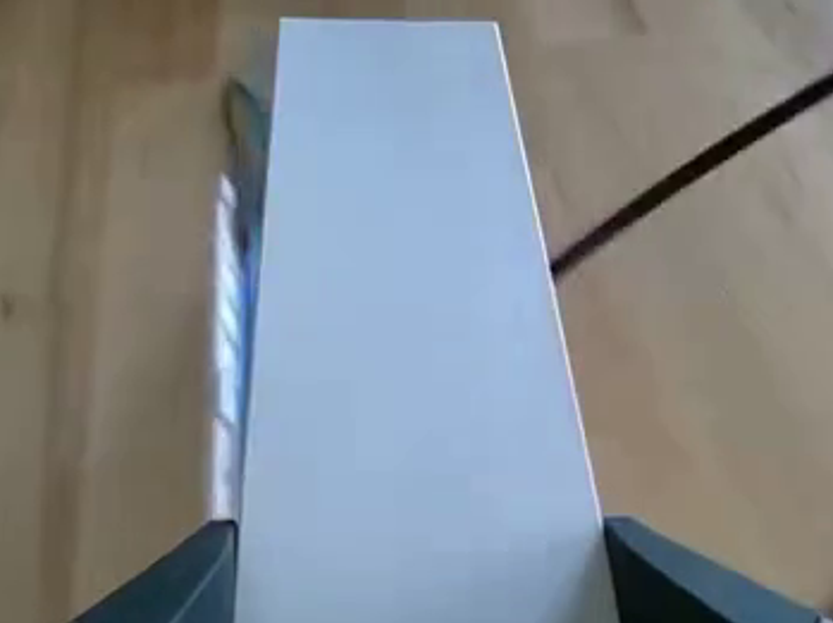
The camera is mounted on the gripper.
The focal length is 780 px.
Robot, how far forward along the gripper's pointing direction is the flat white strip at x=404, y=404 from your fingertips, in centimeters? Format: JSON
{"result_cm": 0.8}
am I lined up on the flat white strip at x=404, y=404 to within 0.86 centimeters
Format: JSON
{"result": false}
